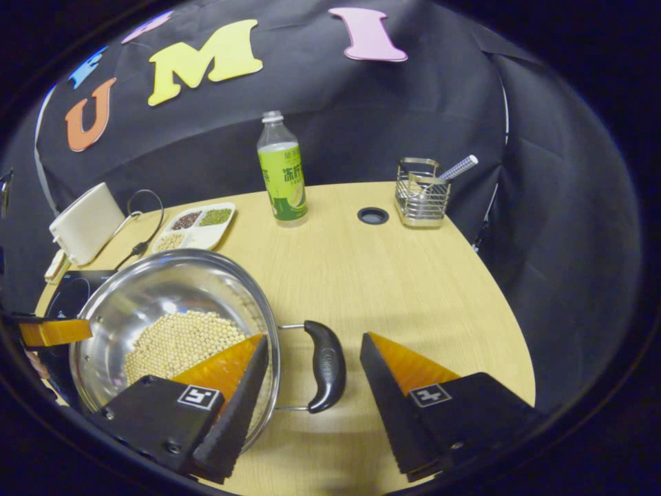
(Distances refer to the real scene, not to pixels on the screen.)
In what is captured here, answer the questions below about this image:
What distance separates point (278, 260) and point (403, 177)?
261 mm

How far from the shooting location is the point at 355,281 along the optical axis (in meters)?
0.275

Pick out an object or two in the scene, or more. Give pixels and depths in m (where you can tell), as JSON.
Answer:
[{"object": "table", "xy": [405, 275], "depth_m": 0.278}, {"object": "pot", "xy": [164, 289], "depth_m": 0.221}, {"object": "cooktop", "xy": [67, 289]}]

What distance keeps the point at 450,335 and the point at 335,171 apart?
0.563 m

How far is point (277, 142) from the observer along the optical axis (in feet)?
0.928

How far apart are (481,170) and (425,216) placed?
522 millimetres

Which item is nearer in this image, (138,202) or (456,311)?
(456,311)

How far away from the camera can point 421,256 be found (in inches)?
11.97

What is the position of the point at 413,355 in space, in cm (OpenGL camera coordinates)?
(4.9, -6.9, -10.7)

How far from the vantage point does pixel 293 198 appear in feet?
1.133

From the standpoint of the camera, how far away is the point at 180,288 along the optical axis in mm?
227

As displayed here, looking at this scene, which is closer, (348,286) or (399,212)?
(348,286)

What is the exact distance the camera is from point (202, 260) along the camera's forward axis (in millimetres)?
213

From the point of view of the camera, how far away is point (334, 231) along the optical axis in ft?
1.194

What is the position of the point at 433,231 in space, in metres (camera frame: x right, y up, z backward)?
(0.177, 0.032, -0.350)

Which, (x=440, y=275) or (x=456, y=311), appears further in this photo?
(x=440, y=275)

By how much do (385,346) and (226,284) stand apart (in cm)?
17.1

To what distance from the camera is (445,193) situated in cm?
31.4
